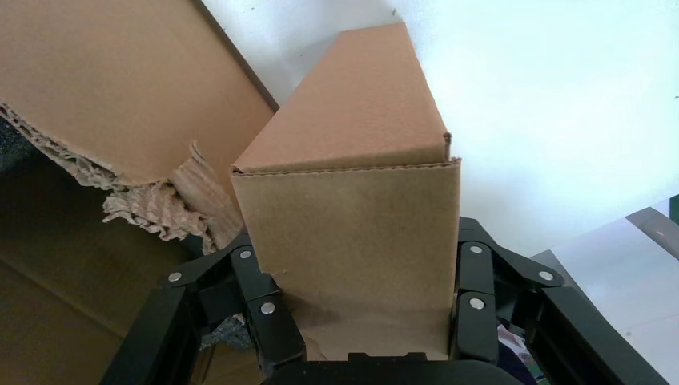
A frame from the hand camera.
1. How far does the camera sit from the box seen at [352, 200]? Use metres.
It's 0.085 metres away.
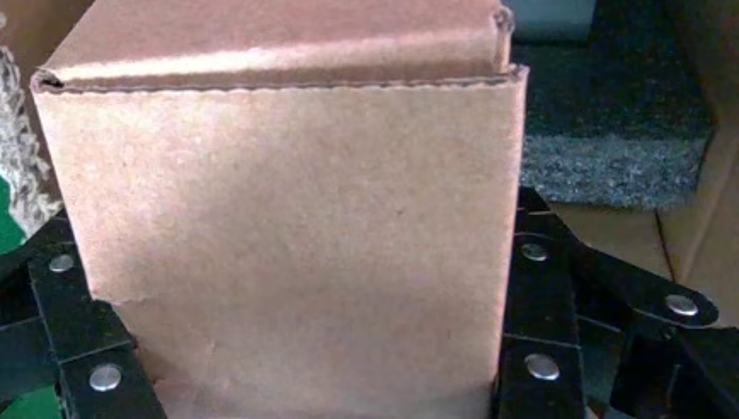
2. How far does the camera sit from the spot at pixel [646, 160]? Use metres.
It's 0.364 metres away.
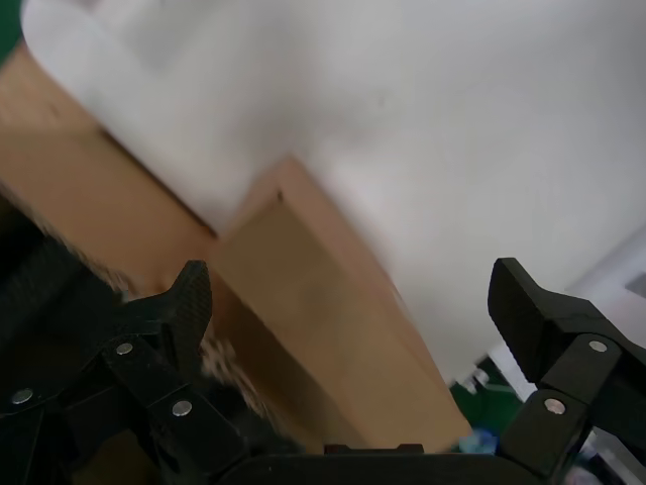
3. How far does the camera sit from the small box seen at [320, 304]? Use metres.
It's 0.227 metres away.
